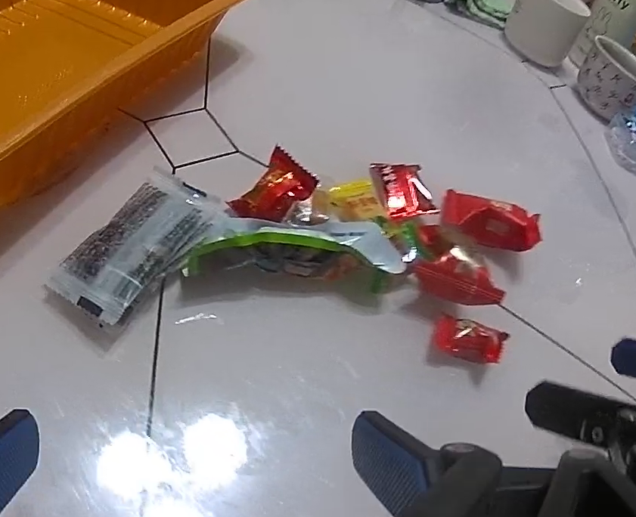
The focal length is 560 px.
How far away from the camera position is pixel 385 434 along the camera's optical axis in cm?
12.2

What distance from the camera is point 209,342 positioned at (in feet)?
0.870

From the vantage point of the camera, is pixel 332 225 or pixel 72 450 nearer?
pixel 72 450

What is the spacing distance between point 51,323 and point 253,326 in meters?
0.099

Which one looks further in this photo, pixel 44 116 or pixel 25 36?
pixel 25 36

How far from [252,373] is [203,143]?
157 mm

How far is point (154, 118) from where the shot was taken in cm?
34.7

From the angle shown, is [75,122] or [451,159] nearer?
[75,122]

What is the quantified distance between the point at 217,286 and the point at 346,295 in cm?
7.1

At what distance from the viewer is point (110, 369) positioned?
0.240 metres

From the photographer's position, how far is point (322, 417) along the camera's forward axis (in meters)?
0.261

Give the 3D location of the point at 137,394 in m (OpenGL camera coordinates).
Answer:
(-0.079, -0.061, -0.237)

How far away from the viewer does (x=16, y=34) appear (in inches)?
14.20

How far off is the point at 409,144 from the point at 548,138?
0.177m

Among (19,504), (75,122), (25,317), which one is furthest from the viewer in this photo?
(75,122)

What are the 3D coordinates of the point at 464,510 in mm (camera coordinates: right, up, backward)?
(24, -37, -77)

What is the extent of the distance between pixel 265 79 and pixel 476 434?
0.287 meters

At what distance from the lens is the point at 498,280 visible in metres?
0.357

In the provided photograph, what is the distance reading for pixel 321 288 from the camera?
30.6 centimetres

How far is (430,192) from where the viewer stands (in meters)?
0.386

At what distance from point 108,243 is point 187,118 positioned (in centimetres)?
13.5

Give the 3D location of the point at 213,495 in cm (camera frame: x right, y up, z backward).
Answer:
(-4.1, -10.1, -22.2)

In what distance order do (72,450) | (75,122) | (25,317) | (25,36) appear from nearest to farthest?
(72,450)
(25,317)
(75,122)
(25,36)
